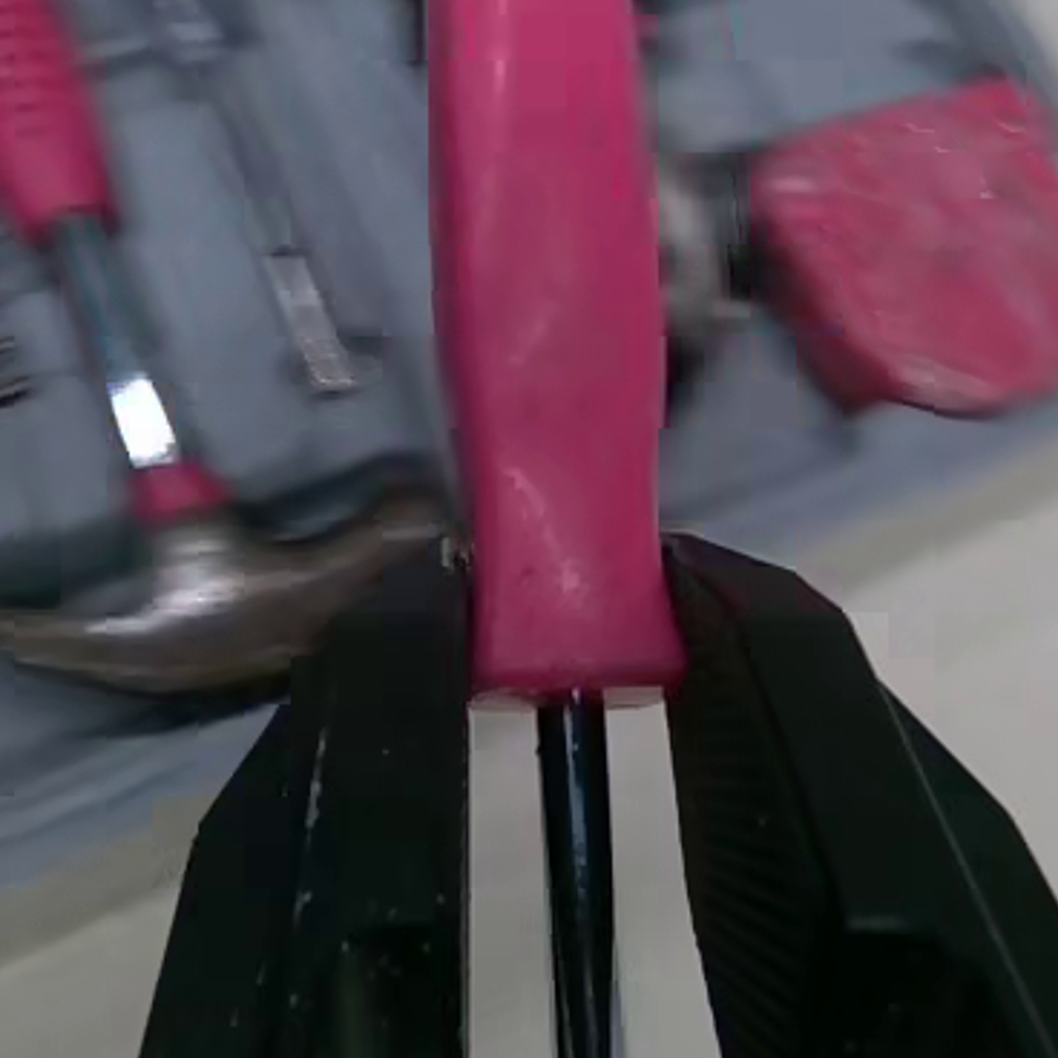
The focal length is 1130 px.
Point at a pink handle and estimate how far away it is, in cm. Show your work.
Location: (541, 171)
Endpoints: (439, 270), (657, 256)
Span in pixels = √((657 − 439)² + (270 − 256)²) = 218 px
Actual span ≈ 2.0 cm
Distance from the camera = focal length × actual span / span in pixels = 1130 × 2.0 / 218 = 10.4 cm
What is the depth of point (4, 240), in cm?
17.4
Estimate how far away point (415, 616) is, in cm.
8.2
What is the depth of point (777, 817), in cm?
6.4
